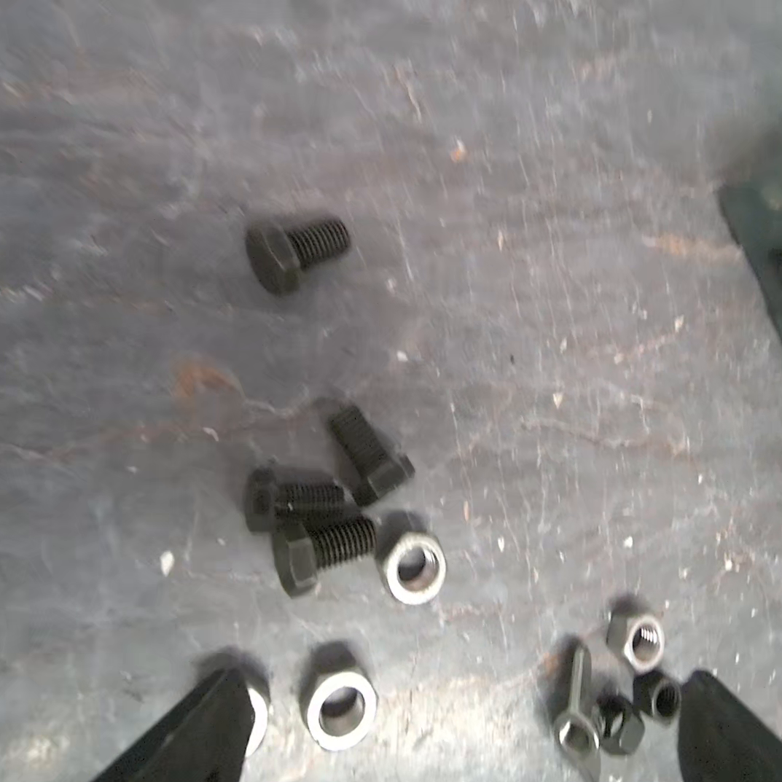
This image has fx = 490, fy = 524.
To slide the black screw @ [286, 250] toward the black hex nut @ [621, 724], which way should I push it, left or right, from the camera's view?
a) left
b) right
-> b
Suppose the black screw @ [286, 250] is pushed on its left side, camera view. Does it slide toward the black hex nut @ [621, 724]?
a) yes
b) no
-> a
Turn the image upside down: which of the black screw @ [286, 250] or the black hex nut @ [621, 724] would now appear higher?
a) the black screw
b) the black hex nut
-> b
